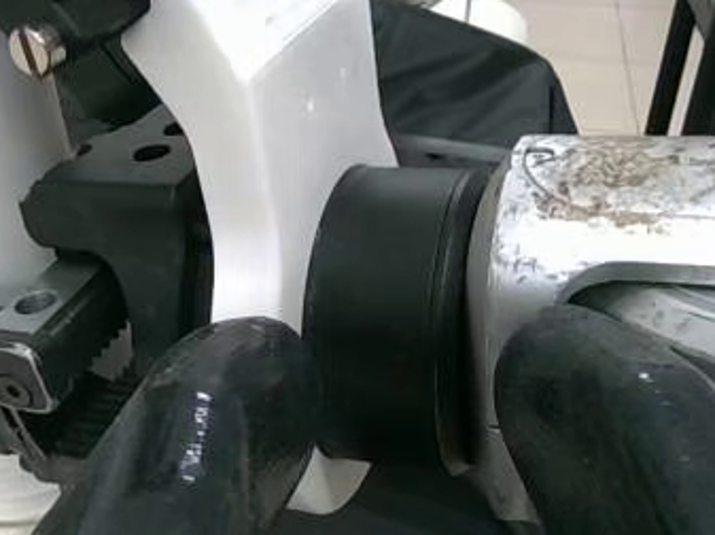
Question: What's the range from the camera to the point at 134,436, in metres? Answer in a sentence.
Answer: The point at 134,436 sits 0.068 metres from the camera.

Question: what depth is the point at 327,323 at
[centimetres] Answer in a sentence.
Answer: The point at 327,323 has a depth from the camera of 11.9 centimetres.

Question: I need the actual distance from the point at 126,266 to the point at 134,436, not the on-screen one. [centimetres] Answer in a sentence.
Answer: The distance of the point at 126,266 from the point at 134,436 is about 6.0 centimetres.

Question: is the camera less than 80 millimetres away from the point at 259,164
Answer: no

